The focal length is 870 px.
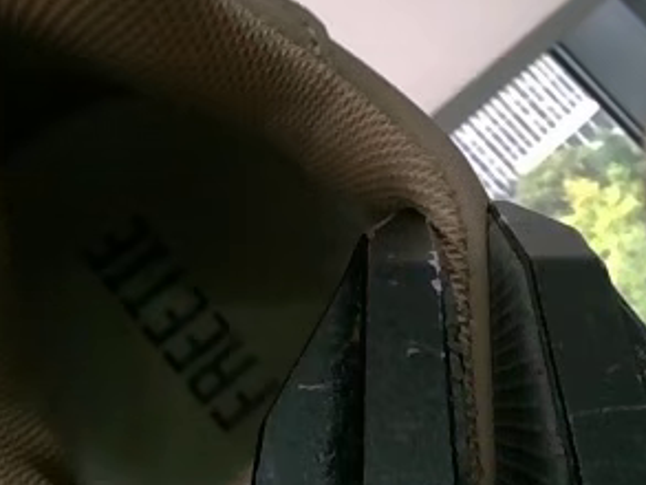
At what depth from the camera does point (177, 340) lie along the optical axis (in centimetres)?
12.7

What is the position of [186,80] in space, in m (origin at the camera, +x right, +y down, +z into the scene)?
(-0.015, -0.018, 0.093)

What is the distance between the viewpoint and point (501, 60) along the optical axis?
87.5cm

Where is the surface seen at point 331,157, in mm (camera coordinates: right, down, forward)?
(1, -10, 94)

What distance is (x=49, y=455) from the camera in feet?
0.317

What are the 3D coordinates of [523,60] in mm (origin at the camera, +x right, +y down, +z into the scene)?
(212, -194, 883)

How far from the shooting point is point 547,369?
6.9 centimetres

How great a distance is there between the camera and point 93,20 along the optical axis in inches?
3.41

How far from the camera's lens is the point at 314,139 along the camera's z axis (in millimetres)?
95

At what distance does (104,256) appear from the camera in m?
0.127

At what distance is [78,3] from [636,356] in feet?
0.204

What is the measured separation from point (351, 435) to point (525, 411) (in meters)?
0.015

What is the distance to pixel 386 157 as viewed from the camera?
89mm

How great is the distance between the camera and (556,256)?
7.9 cm

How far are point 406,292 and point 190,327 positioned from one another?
0.057 metres

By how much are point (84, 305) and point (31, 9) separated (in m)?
0.051
